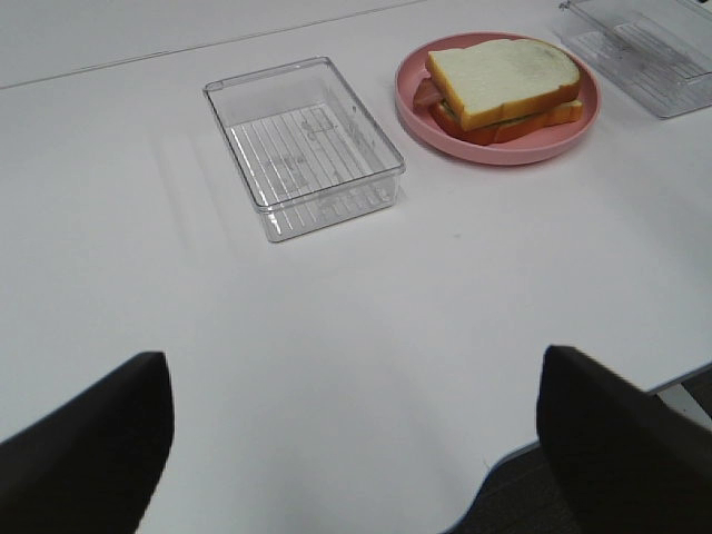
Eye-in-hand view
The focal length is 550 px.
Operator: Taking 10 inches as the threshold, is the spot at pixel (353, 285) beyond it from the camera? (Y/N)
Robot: Y
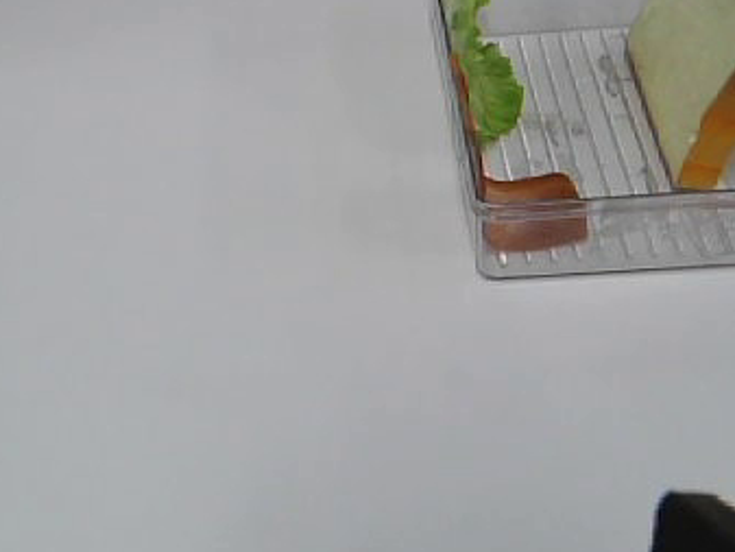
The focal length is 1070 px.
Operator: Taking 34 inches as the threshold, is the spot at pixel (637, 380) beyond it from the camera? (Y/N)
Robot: N
